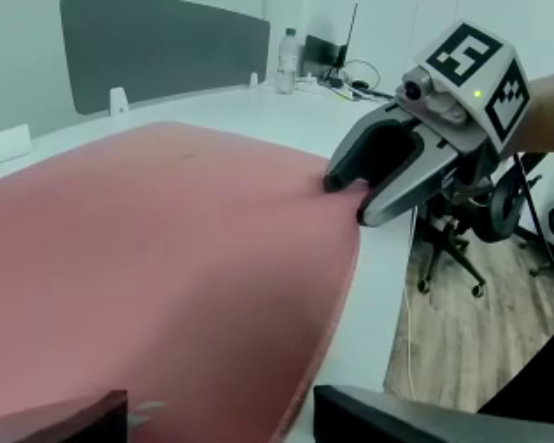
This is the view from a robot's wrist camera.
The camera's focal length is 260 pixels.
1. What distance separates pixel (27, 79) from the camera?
approx. 33.0 centimetres
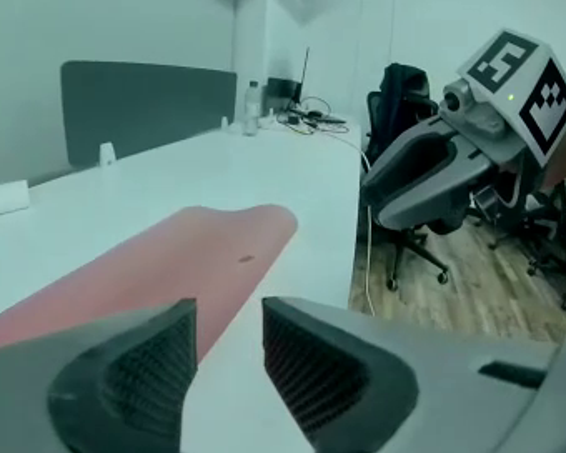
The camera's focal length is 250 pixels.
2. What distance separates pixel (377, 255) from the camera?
approx. 173.1 centimetres
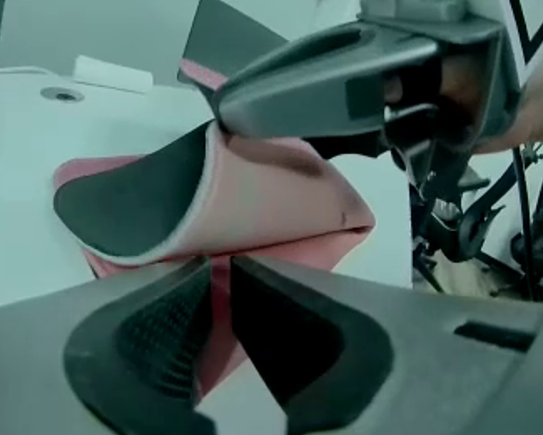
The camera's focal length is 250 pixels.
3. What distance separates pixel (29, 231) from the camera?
approx. 11.8 centimetres
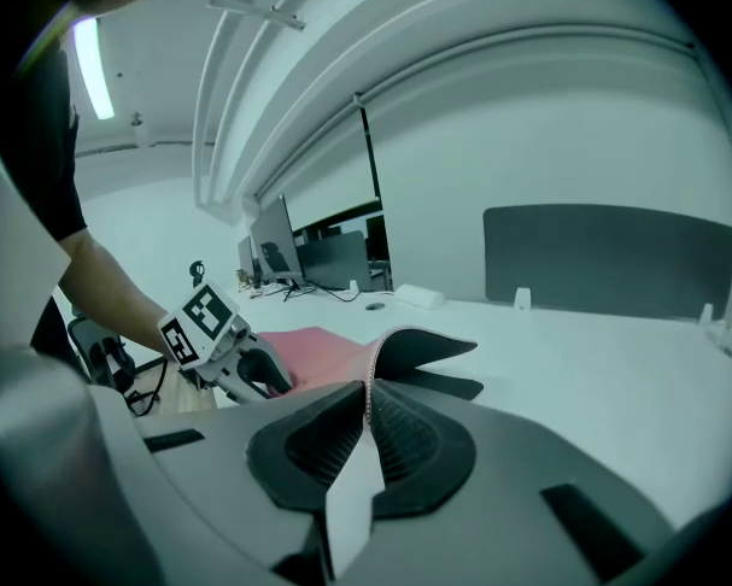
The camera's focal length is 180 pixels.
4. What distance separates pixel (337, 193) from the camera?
approx. 106.8 centimetres
